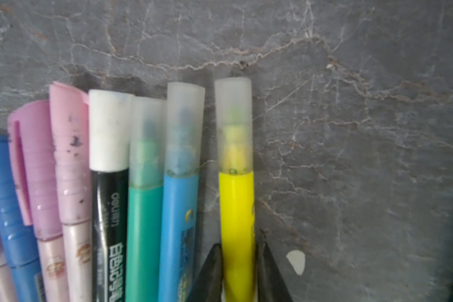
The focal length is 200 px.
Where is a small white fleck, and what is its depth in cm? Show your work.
Position in the image: (296, 262)
Edges: (292, 250), (304, 269)
Span in pixels = √((304 − 292)² + (269 − 250)²) = 22 px
Actual span ≈ 1.1 cm
Distance from the camera = focal length × actual span / span in pixels = 200 × 1.1 / 22 = 10.0 cm
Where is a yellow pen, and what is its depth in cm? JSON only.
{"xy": [237, 211], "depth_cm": 7.9}
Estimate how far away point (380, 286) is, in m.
0.096
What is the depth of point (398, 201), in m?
0.091
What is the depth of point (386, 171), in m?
0.089
